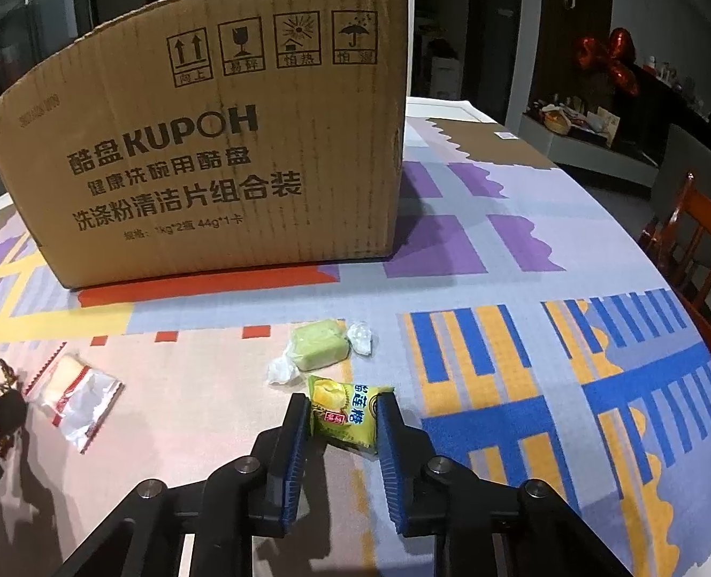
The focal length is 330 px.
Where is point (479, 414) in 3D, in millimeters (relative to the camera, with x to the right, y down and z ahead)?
(52, 51, 122)

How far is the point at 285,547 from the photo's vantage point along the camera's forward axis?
85 mm

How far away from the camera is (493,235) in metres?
0.208

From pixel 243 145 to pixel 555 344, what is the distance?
175mm

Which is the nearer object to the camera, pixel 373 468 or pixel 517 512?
pixel 517 512

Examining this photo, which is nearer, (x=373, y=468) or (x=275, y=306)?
(x=373, y=468)

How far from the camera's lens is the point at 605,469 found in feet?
0.321

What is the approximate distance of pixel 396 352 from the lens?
0.473ft

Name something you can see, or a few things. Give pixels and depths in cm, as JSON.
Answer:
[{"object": "cardboard box", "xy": [208, 159], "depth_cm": 12.6}]

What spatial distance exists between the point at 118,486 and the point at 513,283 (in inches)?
8.80

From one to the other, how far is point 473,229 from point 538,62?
7.627ft

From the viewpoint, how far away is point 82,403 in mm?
111

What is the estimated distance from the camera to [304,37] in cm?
9.4

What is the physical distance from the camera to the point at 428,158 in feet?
0.967

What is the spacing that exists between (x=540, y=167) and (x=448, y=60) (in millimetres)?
3140

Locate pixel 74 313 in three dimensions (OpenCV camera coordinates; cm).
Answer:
(-18.3, 1.2, 15.7)

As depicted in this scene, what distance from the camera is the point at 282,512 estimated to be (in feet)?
0.193

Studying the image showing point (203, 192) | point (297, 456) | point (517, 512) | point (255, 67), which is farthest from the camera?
point (203, 192)
